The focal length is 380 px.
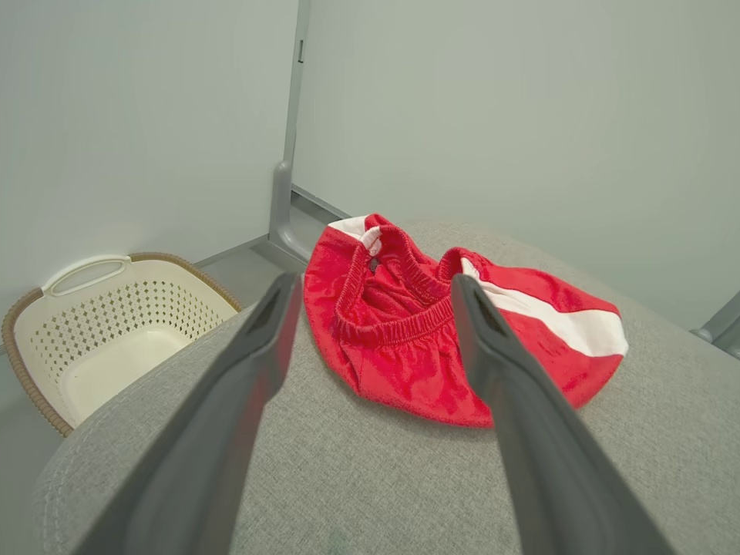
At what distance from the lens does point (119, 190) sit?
49.9cm

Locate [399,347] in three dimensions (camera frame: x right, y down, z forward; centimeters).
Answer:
(2.0, 4.7, 25.6)

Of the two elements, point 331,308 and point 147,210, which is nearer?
point 331,308

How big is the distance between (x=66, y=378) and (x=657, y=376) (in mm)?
734

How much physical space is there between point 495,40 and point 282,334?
728 millimetres

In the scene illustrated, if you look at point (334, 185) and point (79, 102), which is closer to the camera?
point (79, 102)

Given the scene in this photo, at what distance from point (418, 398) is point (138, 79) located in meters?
0.493

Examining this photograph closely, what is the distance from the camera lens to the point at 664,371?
0.322 m

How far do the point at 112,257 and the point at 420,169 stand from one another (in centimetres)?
59.2

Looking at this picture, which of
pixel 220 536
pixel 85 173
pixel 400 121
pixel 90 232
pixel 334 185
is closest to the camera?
pixel 220 536

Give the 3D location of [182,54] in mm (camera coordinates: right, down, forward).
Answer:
(-242, -288, 464)

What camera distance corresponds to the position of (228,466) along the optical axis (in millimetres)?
65

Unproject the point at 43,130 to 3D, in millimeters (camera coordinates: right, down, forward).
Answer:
(-362, -163, 393)

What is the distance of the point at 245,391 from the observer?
0.072m

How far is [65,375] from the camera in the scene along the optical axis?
0.544 m

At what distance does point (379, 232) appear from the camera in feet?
0.990

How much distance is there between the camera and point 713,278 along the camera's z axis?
2.013ft

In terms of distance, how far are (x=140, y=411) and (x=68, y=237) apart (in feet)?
1.270

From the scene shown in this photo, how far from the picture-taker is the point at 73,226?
1.561ft

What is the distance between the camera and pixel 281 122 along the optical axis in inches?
26.14

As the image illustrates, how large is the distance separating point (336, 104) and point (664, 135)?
2.047 ft

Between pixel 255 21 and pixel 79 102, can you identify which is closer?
pixel 79 102

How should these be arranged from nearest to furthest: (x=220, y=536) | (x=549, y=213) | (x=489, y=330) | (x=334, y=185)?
(x=220, y=536) < (x=489, y=330) < (x=549, y=213) < (x=334, y=185)
